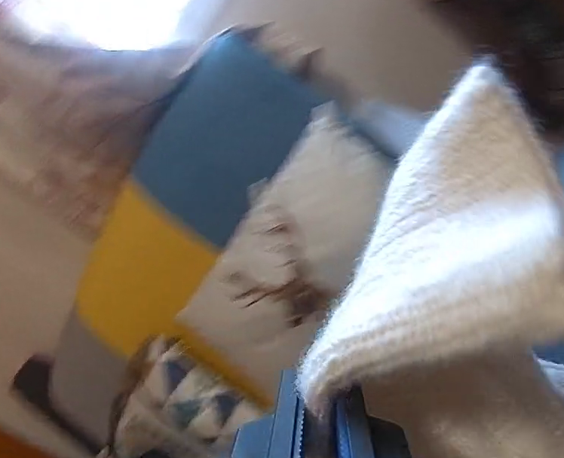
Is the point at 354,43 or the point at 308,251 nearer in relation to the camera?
the point at 308,251

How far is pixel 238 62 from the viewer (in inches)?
35.54

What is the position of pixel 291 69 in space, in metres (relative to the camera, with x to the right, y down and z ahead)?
(0.015, -0.329, 0.917)

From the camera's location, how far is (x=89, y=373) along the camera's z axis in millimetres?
1100

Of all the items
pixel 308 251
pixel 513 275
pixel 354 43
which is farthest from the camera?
pixel 354 43

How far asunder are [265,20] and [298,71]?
28.0 cm

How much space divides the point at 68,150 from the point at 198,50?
0.410 meters

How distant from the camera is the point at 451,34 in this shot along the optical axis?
1071 millimetres

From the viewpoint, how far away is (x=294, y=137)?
828 millimetres

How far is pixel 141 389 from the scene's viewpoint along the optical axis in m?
0.913

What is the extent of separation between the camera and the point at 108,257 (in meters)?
1.009

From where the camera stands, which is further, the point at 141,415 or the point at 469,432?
the point at 141,415

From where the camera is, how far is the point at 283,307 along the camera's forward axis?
0.819 meters

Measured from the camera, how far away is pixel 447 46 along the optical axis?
1.085 meters

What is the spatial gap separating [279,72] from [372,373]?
2.853 ft

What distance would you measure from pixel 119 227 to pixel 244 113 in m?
0.376

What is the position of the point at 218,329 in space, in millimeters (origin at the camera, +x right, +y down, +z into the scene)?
(-123, 190, 862)

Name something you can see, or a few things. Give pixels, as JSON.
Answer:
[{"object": "lifted sleeve", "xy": [464, 259]}]
